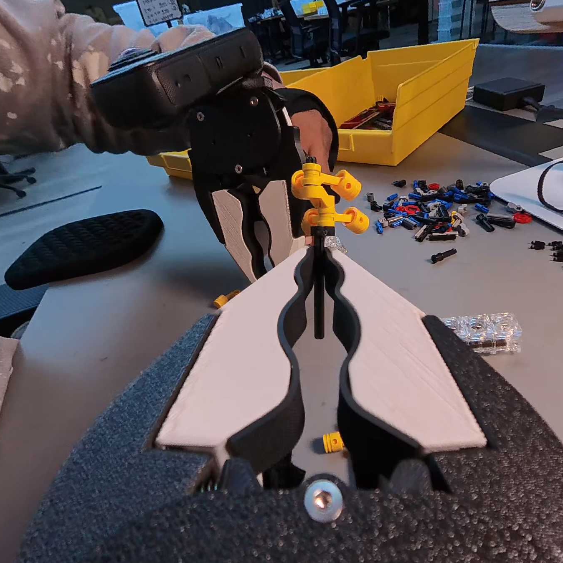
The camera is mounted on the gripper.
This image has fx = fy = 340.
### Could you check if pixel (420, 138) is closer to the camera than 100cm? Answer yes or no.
yes

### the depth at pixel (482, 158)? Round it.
41cm

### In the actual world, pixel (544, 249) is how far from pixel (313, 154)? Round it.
21cm

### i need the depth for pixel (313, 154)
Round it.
26cm

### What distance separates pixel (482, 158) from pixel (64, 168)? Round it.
426cm

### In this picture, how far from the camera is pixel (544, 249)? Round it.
26cm

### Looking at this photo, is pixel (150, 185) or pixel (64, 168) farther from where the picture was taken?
pixel (64, 168)

